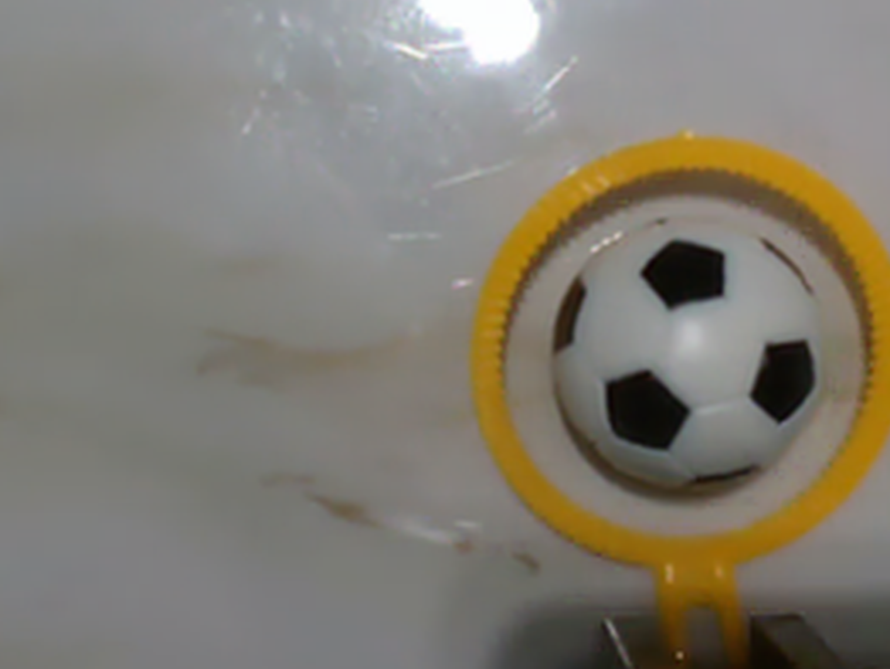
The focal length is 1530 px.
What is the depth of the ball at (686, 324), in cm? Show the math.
True span ≈ 3.3 cm
Edges: (686, 222), (686, 487)
Apparent span = 487 − 222 = 265 px
Depth = focal length × true span ÷ apparent span = 1530 × 3.3 ÷ 265 = 19.1 cm
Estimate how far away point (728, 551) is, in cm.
21.8
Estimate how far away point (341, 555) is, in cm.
22.0
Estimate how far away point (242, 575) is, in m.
0.22
